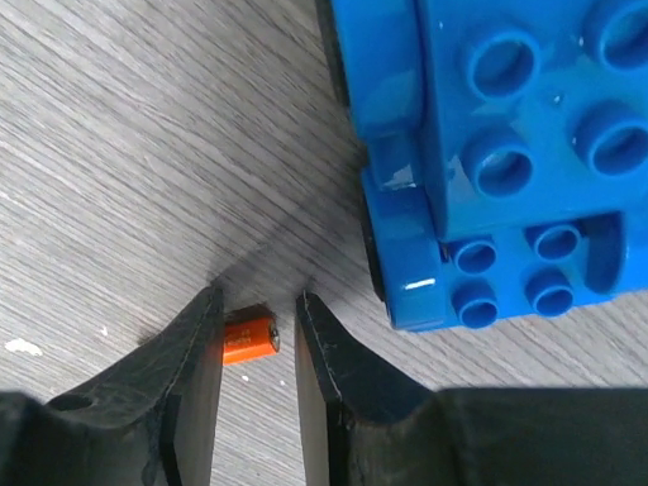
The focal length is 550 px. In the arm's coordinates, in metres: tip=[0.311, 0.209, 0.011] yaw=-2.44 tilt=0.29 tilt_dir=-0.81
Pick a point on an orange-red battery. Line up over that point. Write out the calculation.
Orange-red battery: at (252, 342)
Going straight down, the gripper lands at: (257, 295)
Gap right in the image ≈ -0.001 m
Gap up in the image ≈ -0.011 m
Image right, in the arm's axes = (cos(yaw), sin(yaw)) = (cos(-2.44), sin(-2.44)) = (-0.764, -0.645)
Image up, in the arm's axes = (-sin(yaw), cos(yaw)) = (0.645, -0.764)
Move = gap right × image right + gap up × image up = -0.001 × (-0.764, -0.645) + (-0.011) × (0.645, -0.764) = (-0.006, 0.009) m
New position = tip + move = (0.311, 0.209) + (-0.006, 0.009) = (0.305, 0.218) m
Length of the move = √((-0.006)² + 0.009²) = 0.011 m
Lined up before the move (within 0.02 m)? 0.011 < 0.02, so yes
